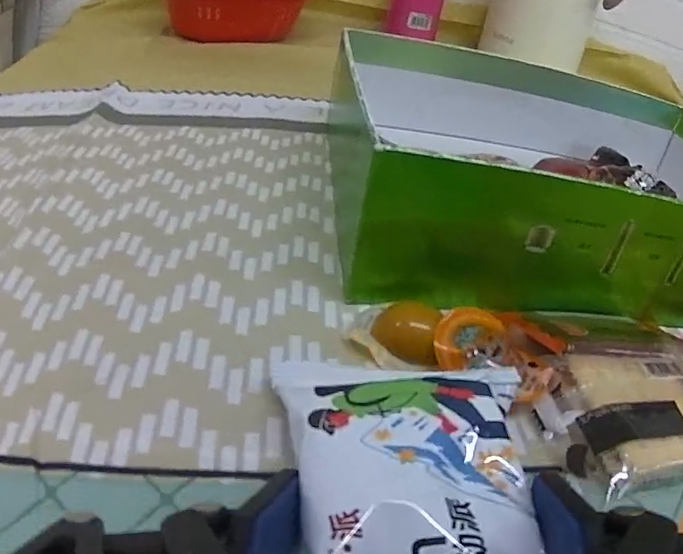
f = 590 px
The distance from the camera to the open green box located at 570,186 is 8.4 inches.
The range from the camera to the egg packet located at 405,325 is 8.4 inches.
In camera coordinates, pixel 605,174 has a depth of 13.1 inches.
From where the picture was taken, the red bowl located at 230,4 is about 21.3 inches away.
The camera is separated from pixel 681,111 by 15.9 inches.
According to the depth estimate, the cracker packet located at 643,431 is 7.2 inches from the camera.
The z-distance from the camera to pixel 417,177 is 8.2 inches.
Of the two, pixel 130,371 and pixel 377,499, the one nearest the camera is pixel 377,499.
